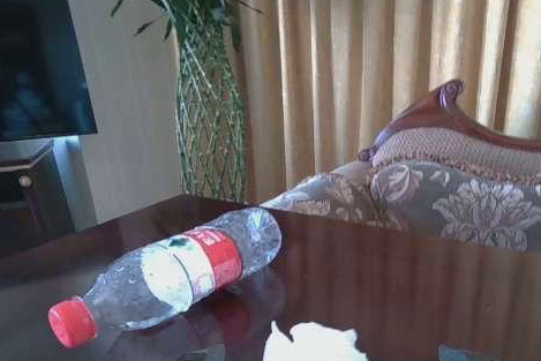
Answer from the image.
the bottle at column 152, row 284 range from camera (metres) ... 0.342
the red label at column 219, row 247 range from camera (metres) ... 0.379
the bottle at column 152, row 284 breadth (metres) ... 0.058
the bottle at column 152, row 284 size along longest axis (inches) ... 8.2
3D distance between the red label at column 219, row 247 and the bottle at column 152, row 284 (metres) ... 0.064
